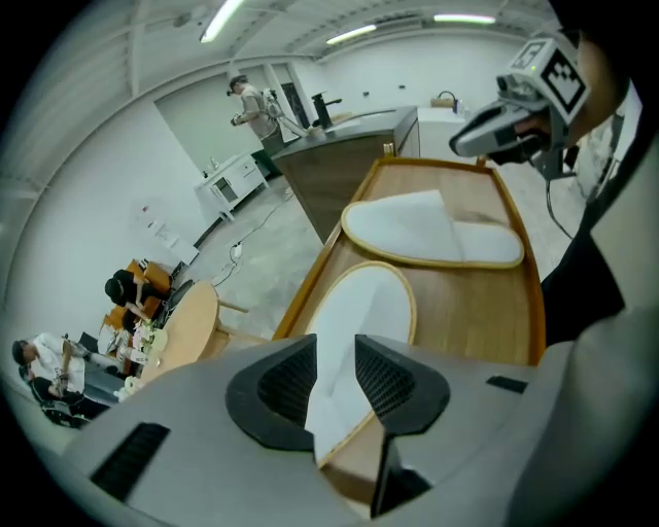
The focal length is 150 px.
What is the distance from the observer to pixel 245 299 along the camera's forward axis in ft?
3.759

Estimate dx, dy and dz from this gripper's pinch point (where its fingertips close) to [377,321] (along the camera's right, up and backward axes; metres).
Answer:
(0.035, -0.007, -0.039)

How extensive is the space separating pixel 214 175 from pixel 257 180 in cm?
75.3

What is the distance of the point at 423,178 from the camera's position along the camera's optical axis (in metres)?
0.282

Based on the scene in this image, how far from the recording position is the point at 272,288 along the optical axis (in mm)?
1132

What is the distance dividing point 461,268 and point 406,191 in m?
0.180

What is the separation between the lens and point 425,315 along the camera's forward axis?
14.8 cm

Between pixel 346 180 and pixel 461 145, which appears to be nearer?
pixel 461 145

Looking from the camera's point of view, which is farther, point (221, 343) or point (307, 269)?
point (307, 269)

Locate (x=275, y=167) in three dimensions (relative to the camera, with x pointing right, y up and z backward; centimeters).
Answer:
(-115.3, 185.5, -268.1)

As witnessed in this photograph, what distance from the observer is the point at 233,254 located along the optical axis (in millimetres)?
1575

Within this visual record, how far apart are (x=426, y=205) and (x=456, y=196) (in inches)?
5.14

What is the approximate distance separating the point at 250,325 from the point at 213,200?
219.6cm

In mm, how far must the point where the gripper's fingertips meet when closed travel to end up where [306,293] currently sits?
91

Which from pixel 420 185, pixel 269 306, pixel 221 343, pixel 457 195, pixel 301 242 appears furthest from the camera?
pixel 301 242

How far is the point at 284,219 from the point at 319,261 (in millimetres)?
1632

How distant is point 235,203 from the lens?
221.3cm

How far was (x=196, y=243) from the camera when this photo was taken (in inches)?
83.69

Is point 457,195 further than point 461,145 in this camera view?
Yes

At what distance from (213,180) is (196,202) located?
56.0 centimetres

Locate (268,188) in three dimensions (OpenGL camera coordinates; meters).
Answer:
(-1.183, 1.308, -2.527)

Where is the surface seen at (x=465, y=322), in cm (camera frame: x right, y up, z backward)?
(13.8, -6.4, -12.9)

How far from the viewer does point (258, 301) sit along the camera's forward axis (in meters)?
1.095

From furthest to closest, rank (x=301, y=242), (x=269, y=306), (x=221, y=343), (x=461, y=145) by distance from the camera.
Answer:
(x=301, y=242), (x=269, y=306), (x=221, y=343), (x=461, y=145)

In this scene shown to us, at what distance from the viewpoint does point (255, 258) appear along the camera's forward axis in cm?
141.0

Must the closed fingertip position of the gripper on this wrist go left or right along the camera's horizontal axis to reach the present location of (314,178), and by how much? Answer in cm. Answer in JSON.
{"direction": "left", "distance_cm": 8.3}

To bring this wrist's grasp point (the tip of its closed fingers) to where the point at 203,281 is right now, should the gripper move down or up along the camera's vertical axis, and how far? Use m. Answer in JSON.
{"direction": "down", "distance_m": 0.056}
